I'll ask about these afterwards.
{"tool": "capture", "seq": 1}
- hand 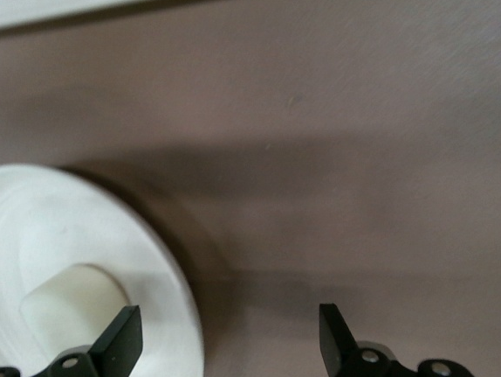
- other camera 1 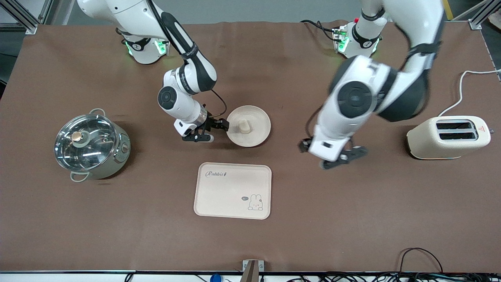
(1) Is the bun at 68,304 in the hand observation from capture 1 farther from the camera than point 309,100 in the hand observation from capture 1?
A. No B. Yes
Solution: B
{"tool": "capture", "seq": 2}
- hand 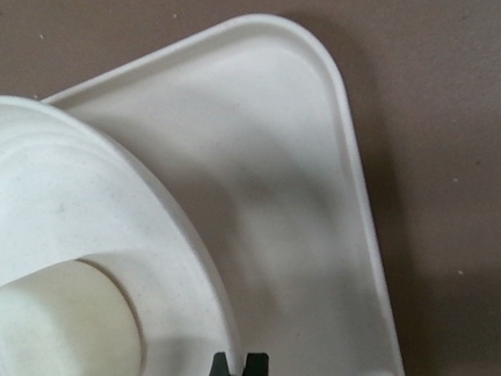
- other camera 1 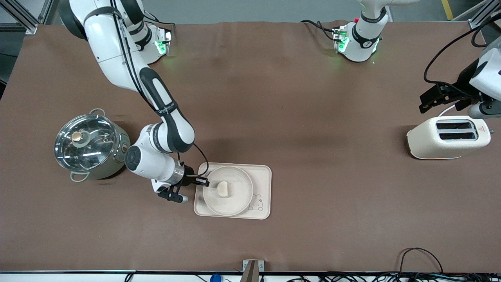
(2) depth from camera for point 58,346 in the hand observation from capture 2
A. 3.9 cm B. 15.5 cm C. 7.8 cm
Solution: B
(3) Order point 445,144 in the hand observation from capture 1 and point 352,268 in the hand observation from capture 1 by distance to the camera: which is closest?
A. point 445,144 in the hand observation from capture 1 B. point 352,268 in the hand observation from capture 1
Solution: A
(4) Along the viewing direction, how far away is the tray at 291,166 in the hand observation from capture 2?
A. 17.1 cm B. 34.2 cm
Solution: A
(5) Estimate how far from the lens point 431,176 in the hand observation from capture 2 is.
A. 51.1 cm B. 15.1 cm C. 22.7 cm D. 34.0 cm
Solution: B
